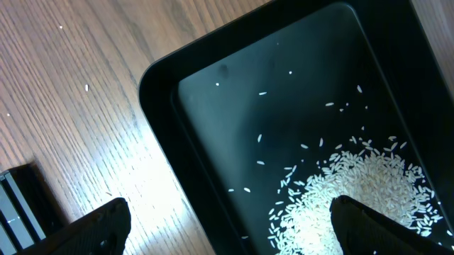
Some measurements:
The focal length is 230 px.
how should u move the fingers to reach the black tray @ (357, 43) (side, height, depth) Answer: right by 10.2 cm, up by 5.3 cm and forward by 12.1 cm
